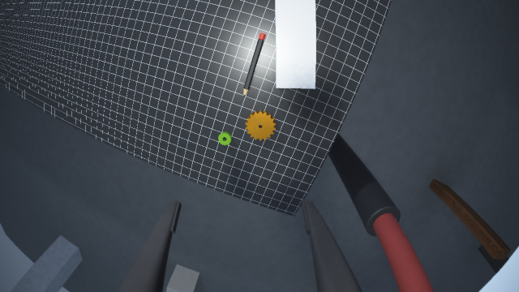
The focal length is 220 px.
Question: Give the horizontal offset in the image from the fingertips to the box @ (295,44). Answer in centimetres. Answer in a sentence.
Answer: The side-to-side move that centers the gripper on the box @ (295,44) is 7.1 centimetres to the right.

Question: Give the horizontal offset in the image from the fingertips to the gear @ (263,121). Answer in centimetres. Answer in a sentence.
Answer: The side-to-side move that centers the gripper on the gear @ (263,121) is 2.4 centimetres to the right.

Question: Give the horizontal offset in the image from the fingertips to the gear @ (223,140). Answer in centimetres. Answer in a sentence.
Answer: The side-to-side move that centers the gripper on the gear @ (223,140) is 4.7 centimetres to the left.

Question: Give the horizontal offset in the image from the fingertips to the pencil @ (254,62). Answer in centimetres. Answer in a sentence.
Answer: The side-to-side move that centers the gripper on the pencil @ (254,62) is 1.0 centimetres to the right.

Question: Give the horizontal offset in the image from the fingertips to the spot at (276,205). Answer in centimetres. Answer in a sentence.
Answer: The side-to-side move that centers the gripper on the spot at (276,205) is 5.3 centimetres to the right.

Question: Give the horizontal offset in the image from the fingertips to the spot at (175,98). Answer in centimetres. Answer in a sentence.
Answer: The side-to-side move that centers the gripper on the spot at (175,98) is 13.5 centimetres to the left.

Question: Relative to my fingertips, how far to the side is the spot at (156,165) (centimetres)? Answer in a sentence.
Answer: The arm's lateral step to align the jaws with the spot at (156,165) is 20.1 centimetres to the left.

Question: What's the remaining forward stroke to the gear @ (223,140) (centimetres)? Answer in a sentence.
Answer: Along where the gripper points, the separation between its tips and the gear @ (223,140) is 23.2 centimetres.

